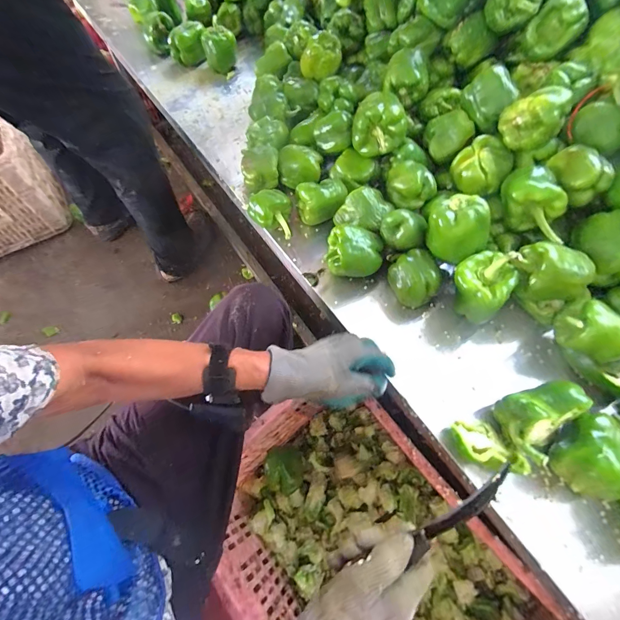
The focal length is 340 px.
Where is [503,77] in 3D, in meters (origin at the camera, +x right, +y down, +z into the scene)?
(0.290, -0.350, 0.504)

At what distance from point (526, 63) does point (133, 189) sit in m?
0.759

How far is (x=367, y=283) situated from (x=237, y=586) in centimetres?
48.9

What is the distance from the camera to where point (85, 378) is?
1.123 ft

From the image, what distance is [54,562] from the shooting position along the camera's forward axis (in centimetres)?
25.7

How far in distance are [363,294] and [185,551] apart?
42.5 centimetres

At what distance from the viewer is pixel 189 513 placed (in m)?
0.432

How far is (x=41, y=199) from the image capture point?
3.000ft

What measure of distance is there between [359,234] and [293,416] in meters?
0.343

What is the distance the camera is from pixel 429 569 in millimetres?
333

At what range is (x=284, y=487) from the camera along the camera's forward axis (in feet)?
2.078

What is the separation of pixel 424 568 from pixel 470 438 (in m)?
0.153

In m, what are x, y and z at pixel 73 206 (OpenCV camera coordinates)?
(-0.703, -0.310, 0.991)

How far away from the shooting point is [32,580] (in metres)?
0.233

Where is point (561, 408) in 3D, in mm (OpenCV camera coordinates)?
(293, 114, 404)

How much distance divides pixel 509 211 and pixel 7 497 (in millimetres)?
625

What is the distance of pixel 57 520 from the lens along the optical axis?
28.1 centimetres

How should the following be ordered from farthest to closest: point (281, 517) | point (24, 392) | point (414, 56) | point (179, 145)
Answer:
point (179, 145) > point (281, 517) > point (414, 56) > point (24, 392)

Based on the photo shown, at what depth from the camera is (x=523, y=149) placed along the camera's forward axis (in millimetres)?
503

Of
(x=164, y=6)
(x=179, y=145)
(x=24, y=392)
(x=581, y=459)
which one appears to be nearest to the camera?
(x=24, y=392)

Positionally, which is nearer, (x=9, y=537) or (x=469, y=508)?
(x=9, y=537)

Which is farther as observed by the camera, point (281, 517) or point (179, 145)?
point (179, 145)

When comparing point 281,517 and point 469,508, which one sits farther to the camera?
point 281,517
